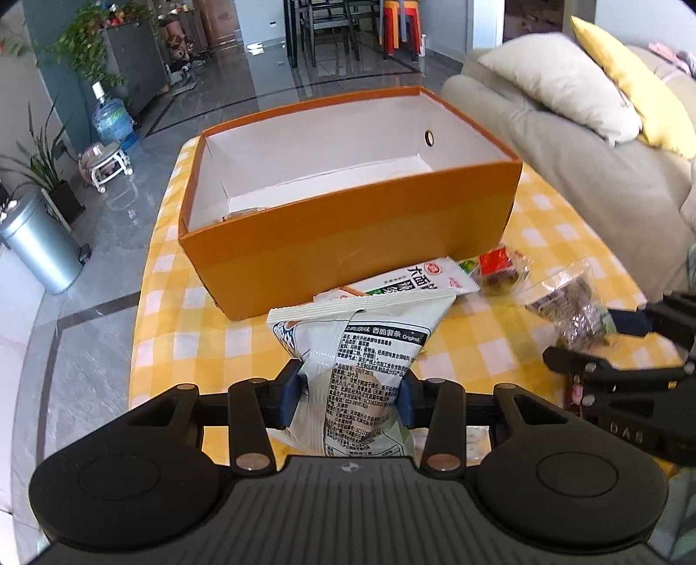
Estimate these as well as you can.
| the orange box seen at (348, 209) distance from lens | 231 millimetres |
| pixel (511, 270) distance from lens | 256 millimetres |
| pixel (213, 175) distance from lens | 352 millimetres |
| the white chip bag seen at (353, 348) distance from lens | 124 millimetres |
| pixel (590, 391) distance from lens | 129 millimetres |
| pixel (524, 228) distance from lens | 341 millimetres |
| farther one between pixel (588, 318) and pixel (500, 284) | pixel (500, 284) |
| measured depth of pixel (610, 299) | 270 millimetres |
